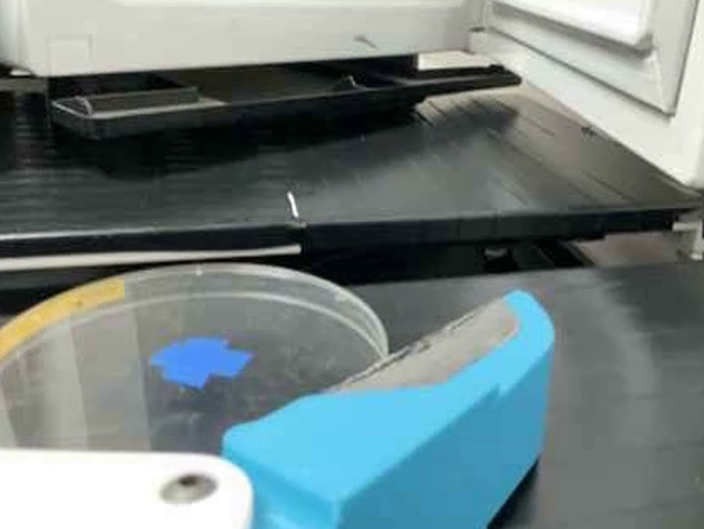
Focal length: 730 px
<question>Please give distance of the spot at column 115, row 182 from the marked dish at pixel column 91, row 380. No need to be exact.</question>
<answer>approx. 18 cm</answer>
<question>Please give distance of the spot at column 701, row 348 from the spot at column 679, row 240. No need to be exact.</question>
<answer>approx. 16 cm</answer>
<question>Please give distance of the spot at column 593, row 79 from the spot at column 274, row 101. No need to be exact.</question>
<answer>approx. 16 cm</answer>
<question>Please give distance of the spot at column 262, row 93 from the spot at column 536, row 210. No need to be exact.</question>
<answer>approx. 18 cm</answer>
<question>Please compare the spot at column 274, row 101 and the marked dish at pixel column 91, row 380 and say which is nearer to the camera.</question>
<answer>the marked dish at pixel column 91, row 380</answer>
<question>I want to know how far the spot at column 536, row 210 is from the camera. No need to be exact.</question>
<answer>approx. 31 cm</answer>
